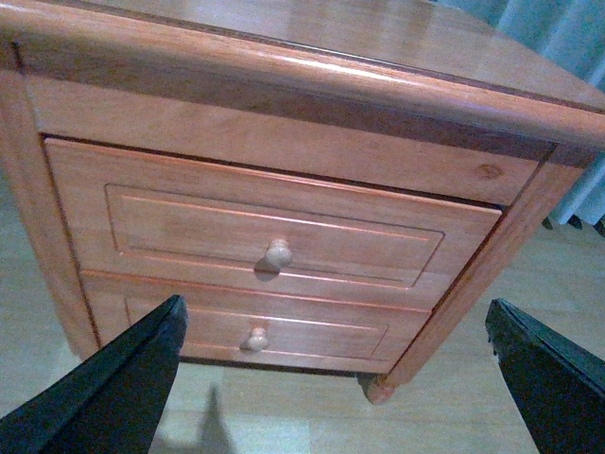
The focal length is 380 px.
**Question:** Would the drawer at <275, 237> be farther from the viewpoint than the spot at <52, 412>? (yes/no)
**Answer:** yes

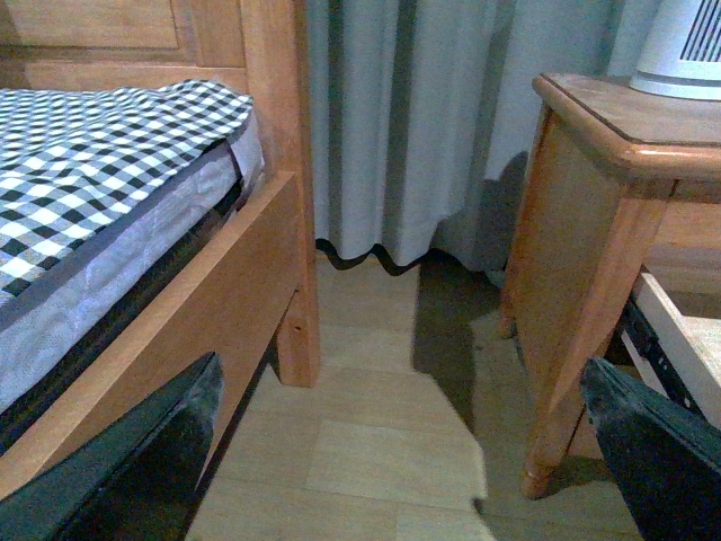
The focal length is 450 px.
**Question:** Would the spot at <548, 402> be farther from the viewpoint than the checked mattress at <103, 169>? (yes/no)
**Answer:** yes

